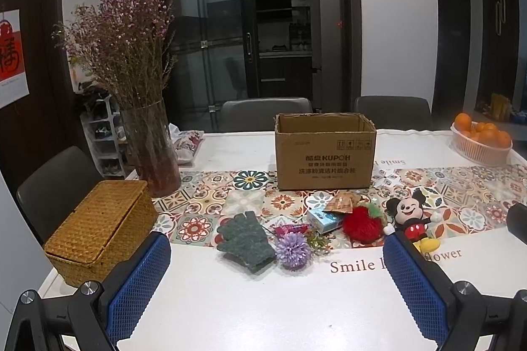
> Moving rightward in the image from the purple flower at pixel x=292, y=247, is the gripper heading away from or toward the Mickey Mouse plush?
toward
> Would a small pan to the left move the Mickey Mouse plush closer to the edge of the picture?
yes
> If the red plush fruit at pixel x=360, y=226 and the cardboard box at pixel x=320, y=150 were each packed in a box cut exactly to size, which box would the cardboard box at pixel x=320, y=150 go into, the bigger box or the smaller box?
the bigger box
